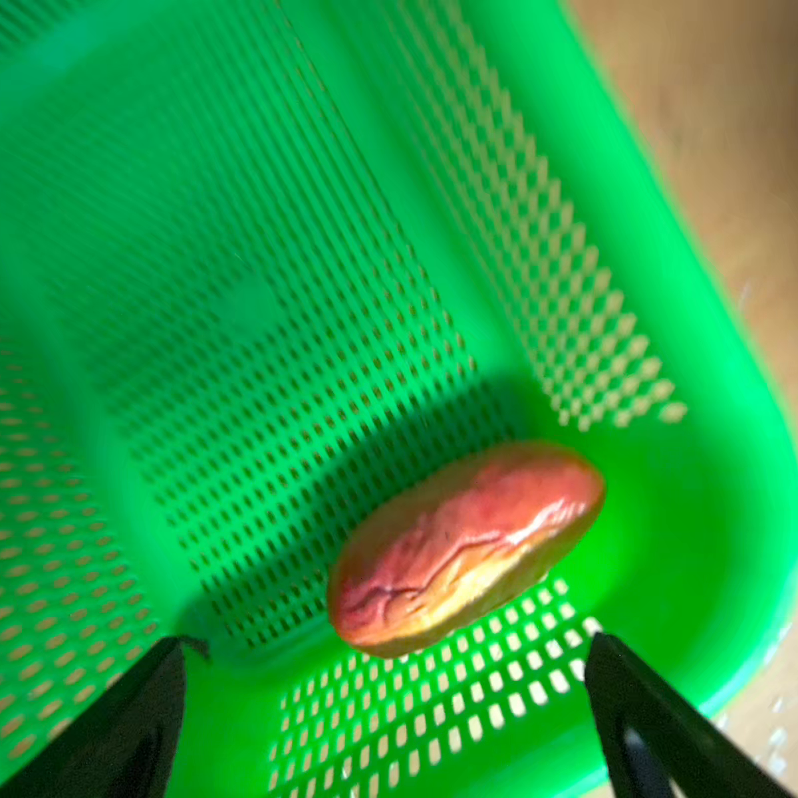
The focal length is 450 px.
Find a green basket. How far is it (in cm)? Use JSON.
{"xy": [725, 484], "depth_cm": 12.4}
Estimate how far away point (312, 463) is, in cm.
21.5
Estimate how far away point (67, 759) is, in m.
0.063
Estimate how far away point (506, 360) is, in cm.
20.4
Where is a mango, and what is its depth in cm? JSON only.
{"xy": [463, 546], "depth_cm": 16.9}
